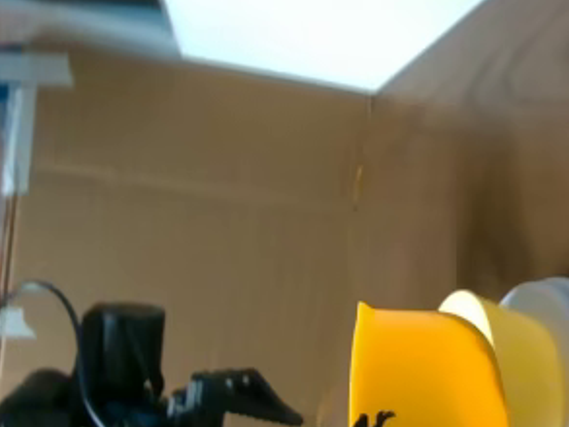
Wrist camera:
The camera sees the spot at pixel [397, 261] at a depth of 82.2 centimetres.
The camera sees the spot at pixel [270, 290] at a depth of 114.9 centimetres.
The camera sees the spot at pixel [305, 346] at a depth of 115.7 centimetres.
